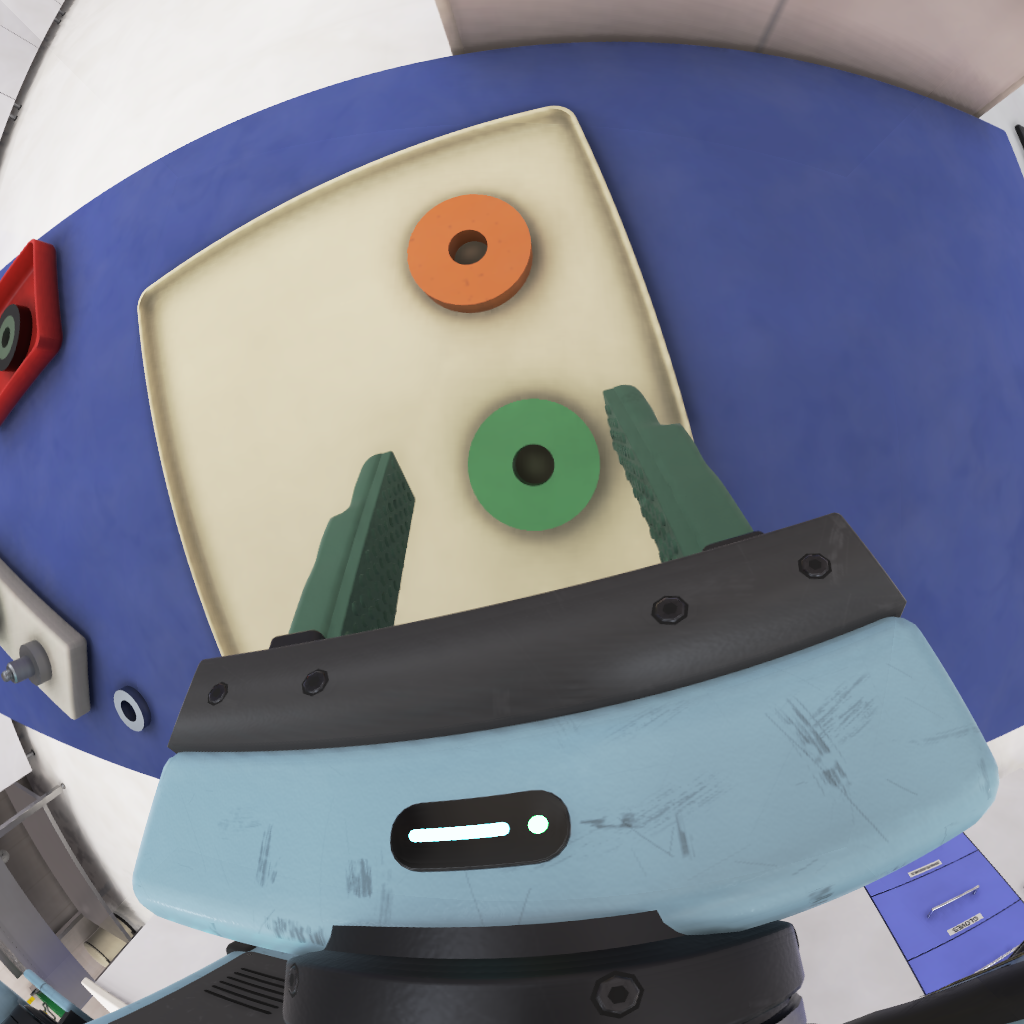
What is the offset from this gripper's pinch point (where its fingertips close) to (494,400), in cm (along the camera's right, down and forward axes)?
(-0.5, -2.6, 5.2)

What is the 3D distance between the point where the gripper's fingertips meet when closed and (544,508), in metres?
0.049

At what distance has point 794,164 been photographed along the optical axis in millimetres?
176

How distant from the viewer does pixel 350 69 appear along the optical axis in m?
1.001

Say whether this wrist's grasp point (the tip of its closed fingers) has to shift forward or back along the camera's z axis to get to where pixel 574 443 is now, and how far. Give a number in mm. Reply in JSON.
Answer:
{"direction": "forward", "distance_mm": 38}

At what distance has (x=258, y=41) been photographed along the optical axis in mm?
999

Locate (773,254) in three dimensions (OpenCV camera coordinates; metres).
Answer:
(0.121, -0.119, 0.185)

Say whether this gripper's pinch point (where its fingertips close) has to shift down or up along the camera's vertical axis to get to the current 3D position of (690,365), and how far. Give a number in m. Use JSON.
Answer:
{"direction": "up", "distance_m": 0.043}

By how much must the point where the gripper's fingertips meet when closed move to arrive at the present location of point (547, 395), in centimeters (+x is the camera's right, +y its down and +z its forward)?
(1.7, -2.8, 5.0)

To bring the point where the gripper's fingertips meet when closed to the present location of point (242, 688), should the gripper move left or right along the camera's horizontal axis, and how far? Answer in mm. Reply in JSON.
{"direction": "left", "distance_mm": 41}

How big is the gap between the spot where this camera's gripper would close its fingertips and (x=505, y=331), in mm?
73

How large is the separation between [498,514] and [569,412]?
0.049 meters

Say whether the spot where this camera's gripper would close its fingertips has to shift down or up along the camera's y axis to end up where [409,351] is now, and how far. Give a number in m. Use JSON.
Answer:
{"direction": "up", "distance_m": 0.049}

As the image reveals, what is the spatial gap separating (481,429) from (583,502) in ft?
0.162

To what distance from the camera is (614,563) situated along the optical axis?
20.7cm

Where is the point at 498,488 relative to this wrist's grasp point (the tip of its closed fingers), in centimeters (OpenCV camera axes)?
(-0.3, 1.1, 4.4)

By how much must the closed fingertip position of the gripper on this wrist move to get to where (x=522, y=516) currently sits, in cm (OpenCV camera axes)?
(0.7, 2.2, 4.4)

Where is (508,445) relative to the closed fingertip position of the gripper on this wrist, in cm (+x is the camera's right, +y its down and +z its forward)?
(0.1, -0.6, 4.1)

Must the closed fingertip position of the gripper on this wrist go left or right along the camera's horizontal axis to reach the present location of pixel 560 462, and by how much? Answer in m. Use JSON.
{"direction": "right", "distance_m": 0.021}

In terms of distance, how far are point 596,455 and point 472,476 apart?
0.049 m
